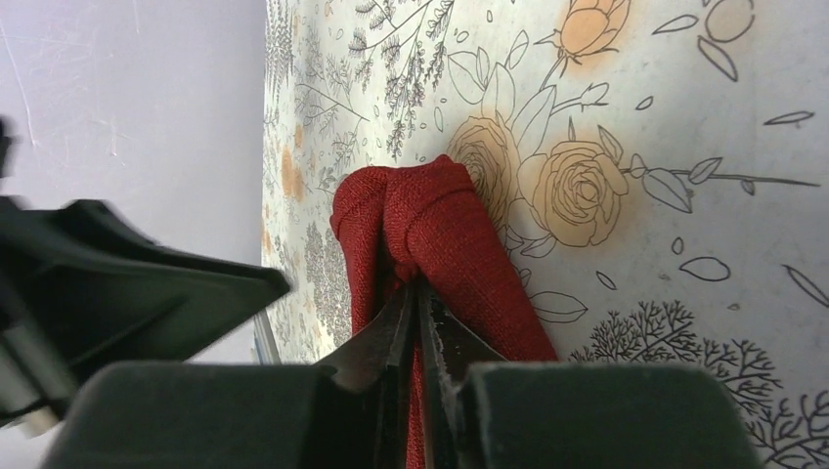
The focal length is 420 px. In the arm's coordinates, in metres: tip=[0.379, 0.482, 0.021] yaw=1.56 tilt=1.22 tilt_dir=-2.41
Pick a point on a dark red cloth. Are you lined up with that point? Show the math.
Dark red cloth: at (410, 222)
Going straight down, the gripper lands at: (416, 291)
Offset right in the picture ~ 0.020 m
Offset up in the picture ~ 0.026 m
Picture right, in the arm's axes = (cos(yaw), sin(yaw)) = (cos(1.56), sin(1.56)) = (0.011, 1.000)
Picture up, in the arm's axes = (-sin(yaw), cos(yaw)) = (-1.000, 0.011)
Move = offset right * picture right + offset up * picture up = 0.020 * (0.011, 1.000) + 0.026 * (-1.000, 0.011) = (-0.026, 0.020) m
Target = tip + move = (0.379, 0.482) + (-0.026, 0.020) = (0.353, 0.502) m
Length of the move = sqrt((-0.026)**2 + 0.020**2) = 0.033 m
Lined up (within 0.02 m)? 0.033 >= 0.02, so no
